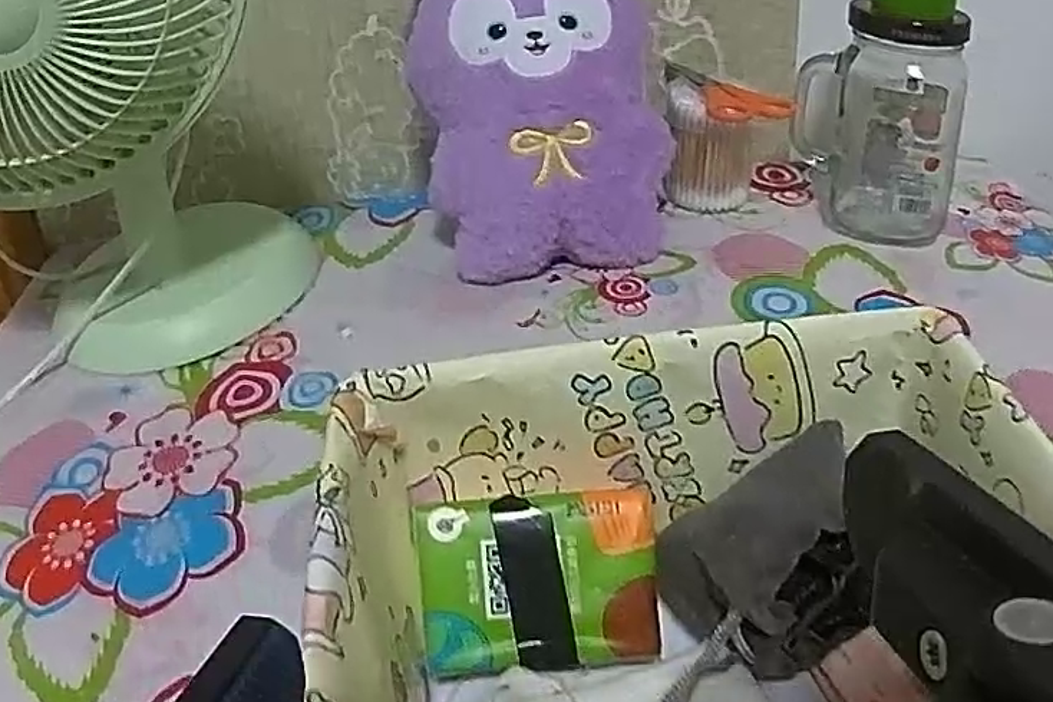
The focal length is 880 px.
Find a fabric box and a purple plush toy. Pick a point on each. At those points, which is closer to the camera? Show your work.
Fabric box: at (677, 411), depth: about 27.5 cm
Purple plush toy: at (525, 62), depth: about 44.9 cm
Comparison: 27.5 < 44.9
Closer to the camera: fabric box
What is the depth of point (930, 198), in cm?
48.9
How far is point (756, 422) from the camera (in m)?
0.281
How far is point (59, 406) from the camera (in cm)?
39.4
